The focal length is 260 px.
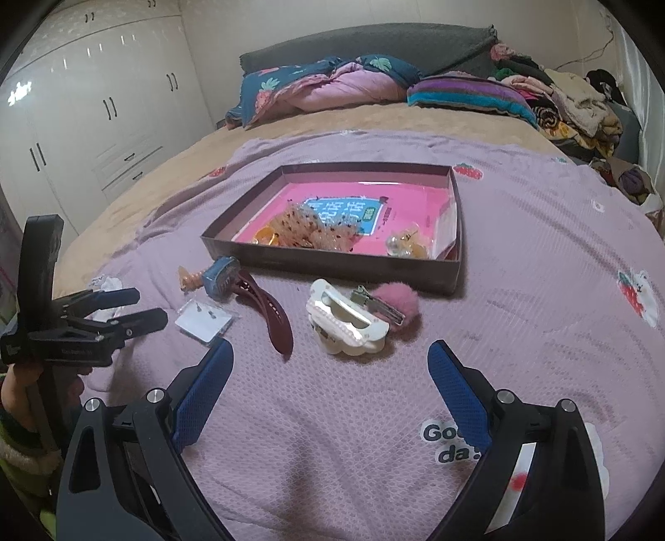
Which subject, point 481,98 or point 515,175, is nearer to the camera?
point 515,175

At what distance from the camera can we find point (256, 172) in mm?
513

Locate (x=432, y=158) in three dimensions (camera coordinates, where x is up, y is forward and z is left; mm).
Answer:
(227, 440, -202)

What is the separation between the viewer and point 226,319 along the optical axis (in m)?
0.238

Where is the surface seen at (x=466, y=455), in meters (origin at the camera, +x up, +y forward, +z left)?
(-0.119, 0.117, -0.089)

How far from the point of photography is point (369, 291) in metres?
0.237

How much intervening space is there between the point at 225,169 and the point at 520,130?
0.974 m

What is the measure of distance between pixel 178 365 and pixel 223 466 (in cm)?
11.2

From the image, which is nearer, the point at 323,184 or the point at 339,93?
the point at 323,184

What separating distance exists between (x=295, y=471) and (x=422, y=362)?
0.122 m

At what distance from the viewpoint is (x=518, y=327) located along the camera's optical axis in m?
0.172

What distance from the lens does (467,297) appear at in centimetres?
20.9

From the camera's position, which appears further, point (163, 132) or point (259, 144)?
point (163, 132)

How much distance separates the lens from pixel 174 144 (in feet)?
6.540

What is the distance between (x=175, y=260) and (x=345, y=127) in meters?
0.673

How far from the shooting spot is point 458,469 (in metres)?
0.112

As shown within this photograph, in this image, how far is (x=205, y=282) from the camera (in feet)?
0.843

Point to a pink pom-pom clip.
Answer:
(391, 302)
